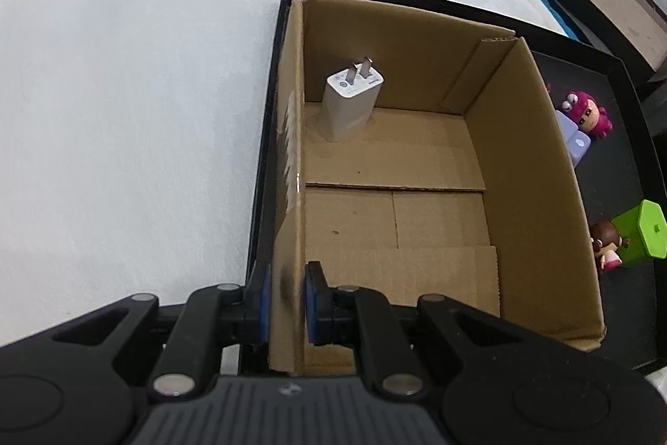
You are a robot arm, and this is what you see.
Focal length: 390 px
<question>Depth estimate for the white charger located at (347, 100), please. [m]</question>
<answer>0.223 m</answer>
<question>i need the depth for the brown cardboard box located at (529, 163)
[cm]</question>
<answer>20.0 cm</answer>
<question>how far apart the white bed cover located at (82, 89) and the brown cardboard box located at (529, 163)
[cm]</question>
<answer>32.1 cm</answer>
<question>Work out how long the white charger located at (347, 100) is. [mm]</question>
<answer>53 mm</answer>
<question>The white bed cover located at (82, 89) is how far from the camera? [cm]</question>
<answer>27.5 cm</answer>
